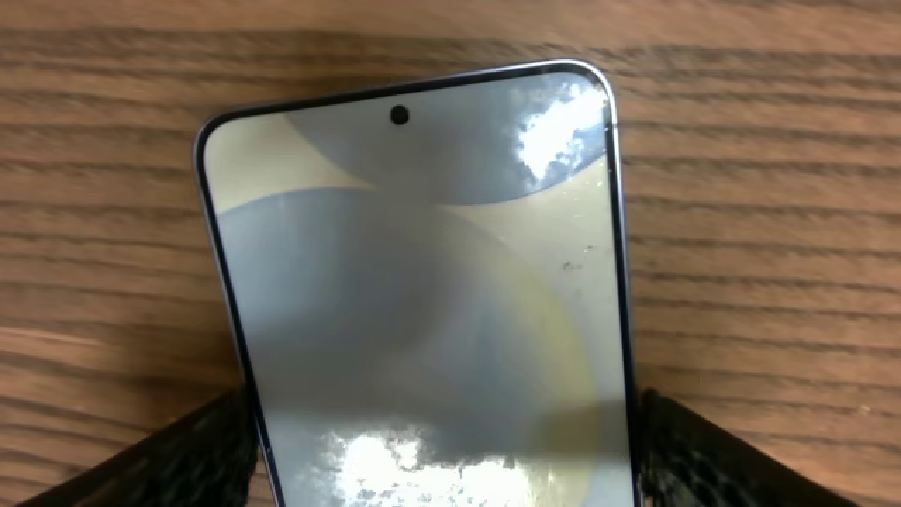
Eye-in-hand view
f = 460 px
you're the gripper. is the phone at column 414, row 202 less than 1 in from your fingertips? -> no
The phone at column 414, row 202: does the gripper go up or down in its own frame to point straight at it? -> up
